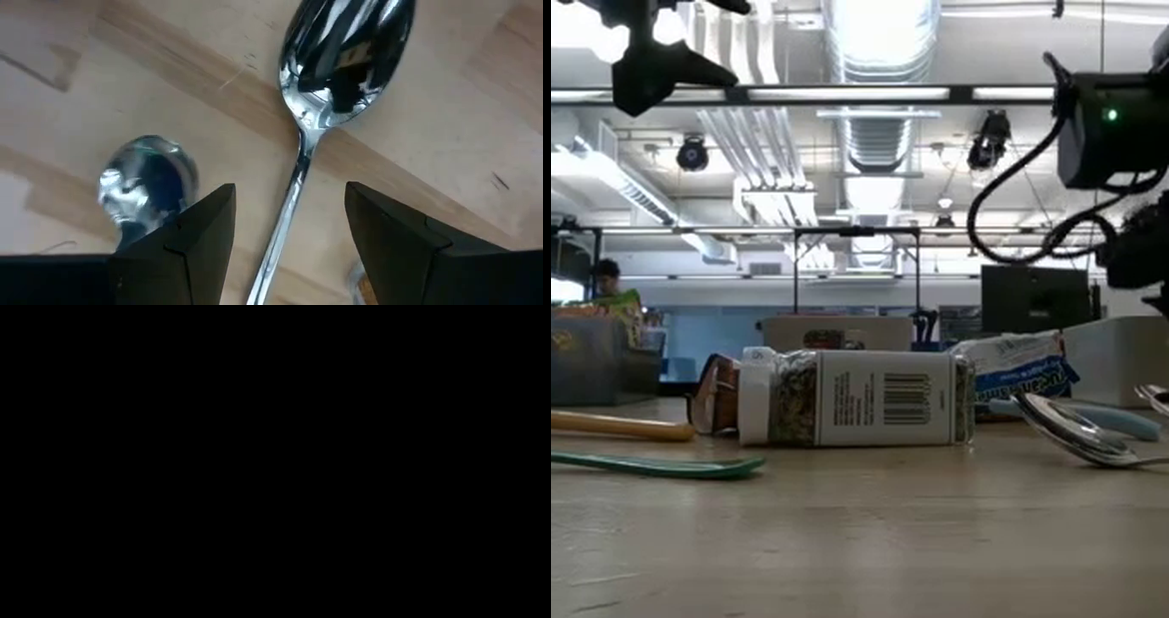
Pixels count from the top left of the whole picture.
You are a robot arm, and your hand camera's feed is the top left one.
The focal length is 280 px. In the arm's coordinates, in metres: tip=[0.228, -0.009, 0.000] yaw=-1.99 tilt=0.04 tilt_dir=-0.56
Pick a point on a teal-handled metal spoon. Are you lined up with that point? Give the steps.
Teal-handled metal spoon: pixel (348, 51)
Spot straight below the gripper: (294, 183)
Error right in the picture ≈ 0.016 m
Error up in the picture ≈ 0.055 m
Picture right, in the arm's axes = (cos(yaw), sin(yaw)) = (cos(-1.99), sin(-1.99)) = (-0.407, -0.913)
Picture up, in the arm's axes = (-sin(yaw), cos(yaw)) = (0.913, -0.407)
Move = error right · picture right + error up · picture up = 0.016 · (-0.407, -0.913) + 0.055 · (0.913, -0.407) = (0.044, -0.037) m
New position = tip + move = (0.228, -0.009) + (0.044, -0.037) = (0.272, -0.046) m
Distance to move = √(0.044² + (-0.037)²) = 0.057 m
Lined up (within 0.02 m)? 0.057 ≥ 0.02, so no
